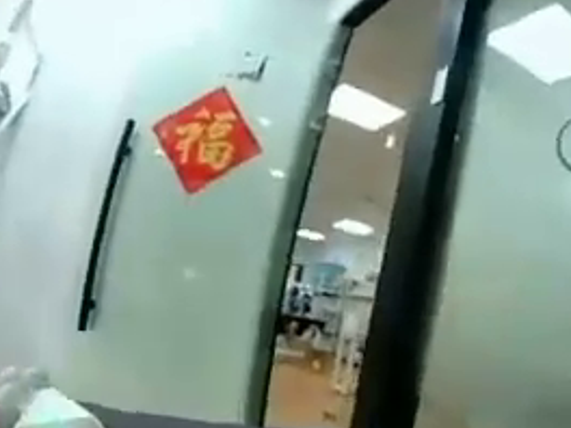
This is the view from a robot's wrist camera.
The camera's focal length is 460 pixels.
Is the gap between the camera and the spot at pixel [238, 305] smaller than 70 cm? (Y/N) N.
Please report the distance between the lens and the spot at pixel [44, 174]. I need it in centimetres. 176.3 cm.
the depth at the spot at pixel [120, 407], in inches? 66.2 in.
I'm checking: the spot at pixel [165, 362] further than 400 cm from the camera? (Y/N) N.
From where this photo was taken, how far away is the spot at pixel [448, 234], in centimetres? 88.3 cm.
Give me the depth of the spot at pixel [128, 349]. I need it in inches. 67.5 in.
